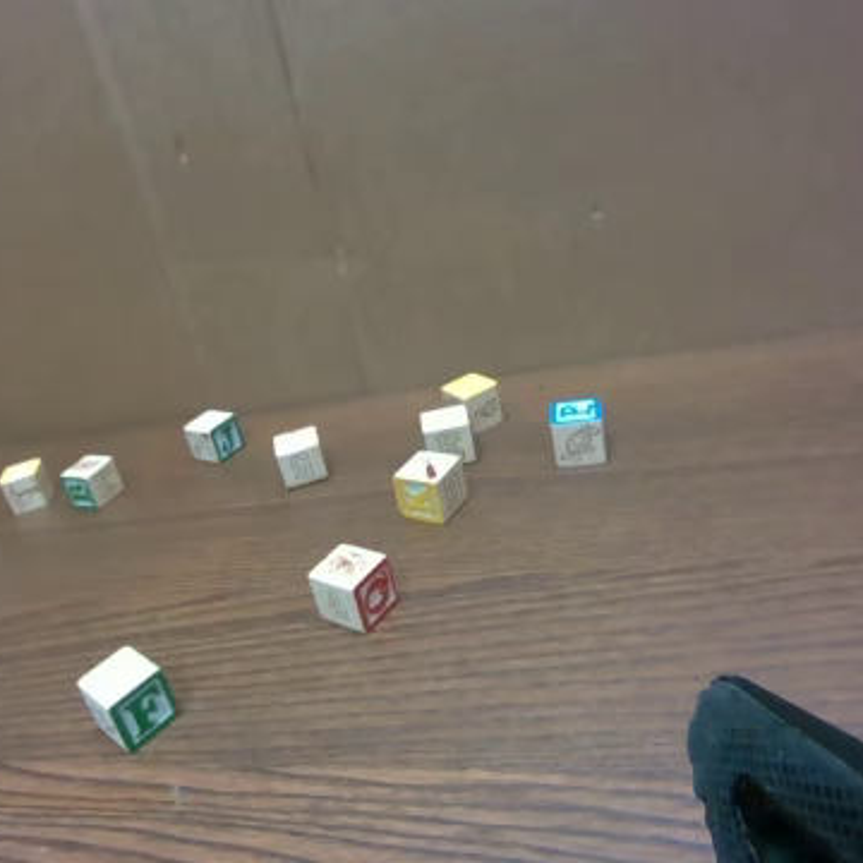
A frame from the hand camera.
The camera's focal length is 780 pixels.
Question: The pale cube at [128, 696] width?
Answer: 1.6 inches

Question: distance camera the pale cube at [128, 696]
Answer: 13.7 inches

